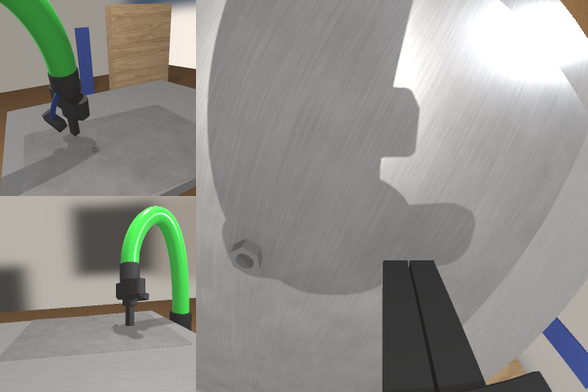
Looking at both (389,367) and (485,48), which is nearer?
(389,367)

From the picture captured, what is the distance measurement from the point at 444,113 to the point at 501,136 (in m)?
0.04

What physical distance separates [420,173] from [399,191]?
0.045ft

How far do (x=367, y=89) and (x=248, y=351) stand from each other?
225 millimetres

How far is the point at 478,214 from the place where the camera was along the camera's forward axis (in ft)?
0.44

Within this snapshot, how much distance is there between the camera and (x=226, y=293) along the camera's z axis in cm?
11.1

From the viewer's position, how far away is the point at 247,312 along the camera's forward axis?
121 millimetres

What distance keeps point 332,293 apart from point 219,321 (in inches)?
4.04

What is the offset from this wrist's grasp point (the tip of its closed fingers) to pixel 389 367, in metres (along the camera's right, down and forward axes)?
(-0.008, 0.002, -0.059)

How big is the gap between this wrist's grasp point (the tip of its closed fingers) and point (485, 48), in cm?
12.3

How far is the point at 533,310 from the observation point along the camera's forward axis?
24.2 cm

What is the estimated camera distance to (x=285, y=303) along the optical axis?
126 millimetres

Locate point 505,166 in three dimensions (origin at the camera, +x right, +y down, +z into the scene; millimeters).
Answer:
(70, -18, 126)

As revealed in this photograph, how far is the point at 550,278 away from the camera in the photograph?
0.21 metres

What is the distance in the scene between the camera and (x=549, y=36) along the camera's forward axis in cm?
9.8

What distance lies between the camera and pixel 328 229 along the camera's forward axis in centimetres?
11.2

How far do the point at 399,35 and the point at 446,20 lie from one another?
0.03 metres

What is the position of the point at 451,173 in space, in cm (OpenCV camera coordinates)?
(3.2, -1.2, 11.8)

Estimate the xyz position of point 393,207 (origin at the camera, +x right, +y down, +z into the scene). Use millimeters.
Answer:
(1, 6, 117)

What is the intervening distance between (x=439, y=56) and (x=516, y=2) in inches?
2.83

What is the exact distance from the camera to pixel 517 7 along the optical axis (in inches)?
3.42
